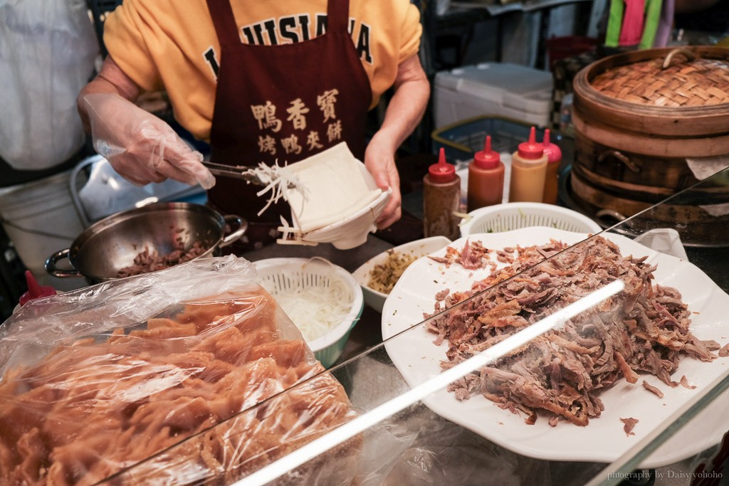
Can you tell me whether the white plastic colander seen at (525, 218) or the stainless steel pot seen at (143, 235) is the bigger object? The stainless steel pot.
Find which of the clear plastic glove seen at (142, 143) and the white cooler box seen at (493, 93) lies farther from the camera. The white cooler box.
How far away from the viewer does the stainless steel pot seen at (143, 235) sit, in inches? 40.1 inches.
what is distance of the white plastic colander seen at (525, 218) to the camera
Report lengths in inches. 41.5 inches.
